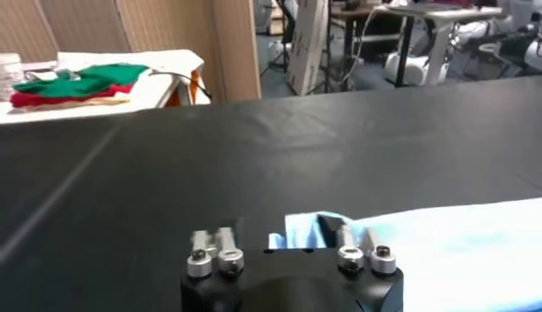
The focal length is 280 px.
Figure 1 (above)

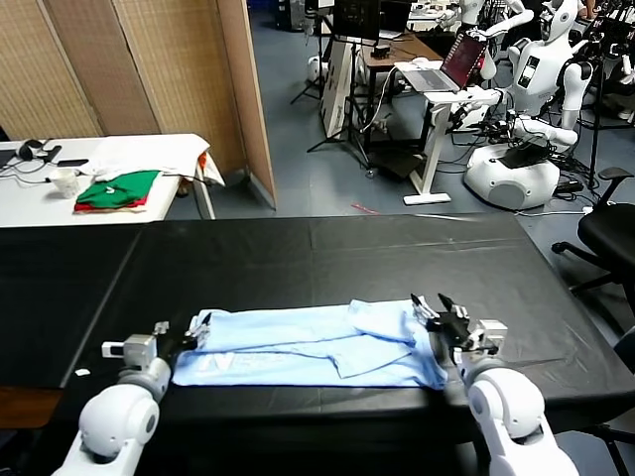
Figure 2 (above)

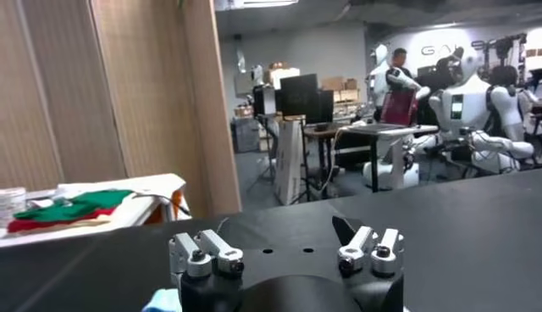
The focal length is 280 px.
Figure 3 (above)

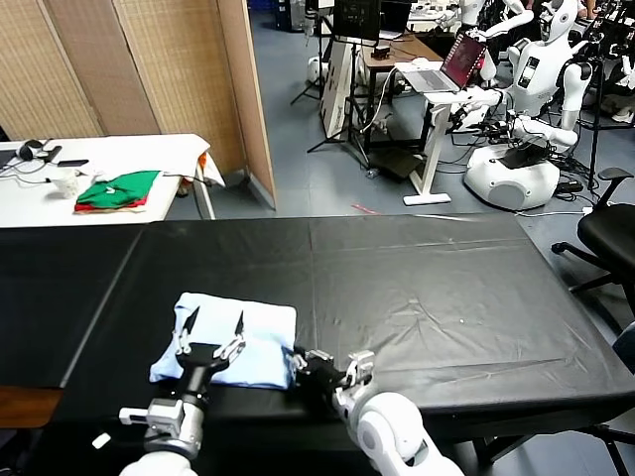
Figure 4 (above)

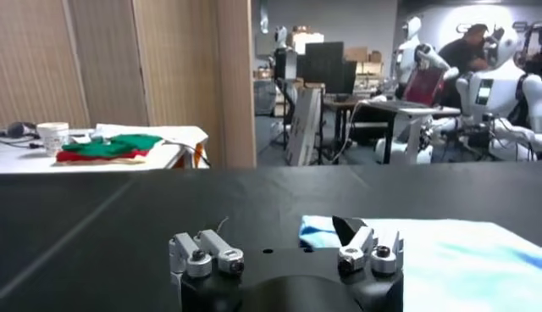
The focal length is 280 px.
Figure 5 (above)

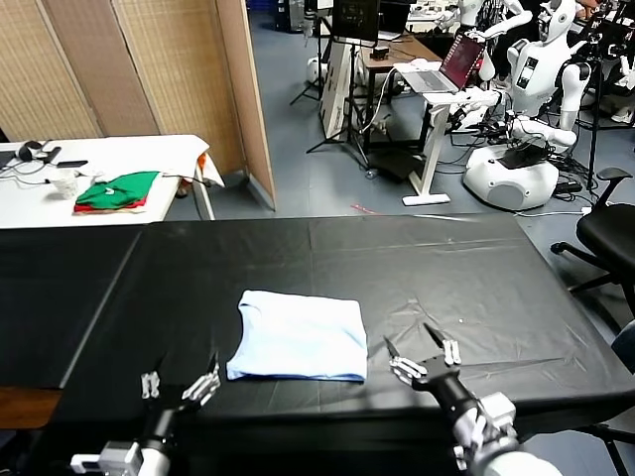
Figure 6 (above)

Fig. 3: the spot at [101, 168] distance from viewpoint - 177.3 cm.
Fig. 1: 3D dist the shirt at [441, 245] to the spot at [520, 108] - 35.2 cm.
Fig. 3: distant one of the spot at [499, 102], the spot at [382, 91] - The spot at [382, 91].
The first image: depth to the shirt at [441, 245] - 25.0 cm.
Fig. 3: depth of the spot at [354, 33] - 608.6 cm.
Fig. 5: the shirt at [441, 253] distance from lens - 37.4 cm.
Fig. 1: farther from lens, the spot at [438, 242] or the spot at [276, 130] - The spot at [276, 130].
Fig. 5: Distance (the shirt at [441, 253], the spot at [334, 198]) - 20.6 cm.
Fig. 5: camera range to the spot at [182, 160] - 125.4 cm.
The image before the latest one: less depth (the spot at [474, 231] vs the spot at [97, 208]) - The spot at [474, 231].
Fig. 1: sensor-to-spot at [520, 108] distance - 44.4 cm.
